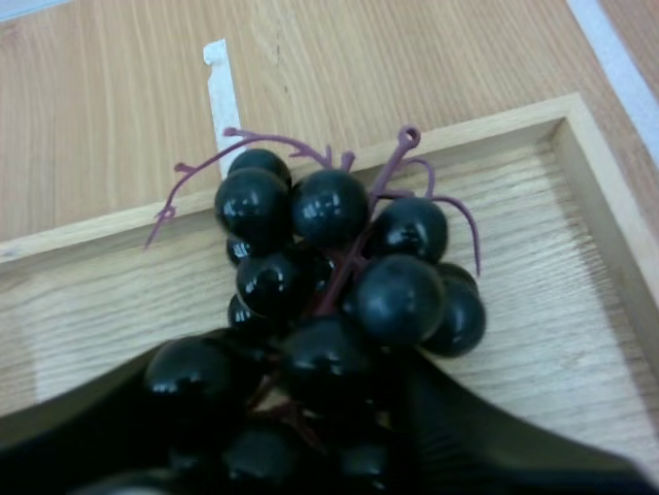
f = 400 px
Query: Please tell me the depth of the spot at pixel (569,236) as seen from the camera. (in inches) Round it. Answer in JSON.
Result: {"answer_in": 5}
Query: What's the camera's distance to the wooden tray @ (577,206)? (in inches) Round it. Answer in JSON.
Result: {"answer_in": 5}
Query: Compared with the spot at pixel (35,320), is the spot at pixel (527,292) farther from the camera? Answer in JSON.
Result: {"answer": false}
Query: Which one is closer to the lens, the spot at pixel (494,55) or the spot at pixel (519,160), in this image? Answer in JSON.
Result: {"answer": "spot at pixel (519,160)"}
Query: Given 12 inches, is the spot at pixel (492,94) nearer the camera than that? Answer in JSON.
Result: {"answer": true}
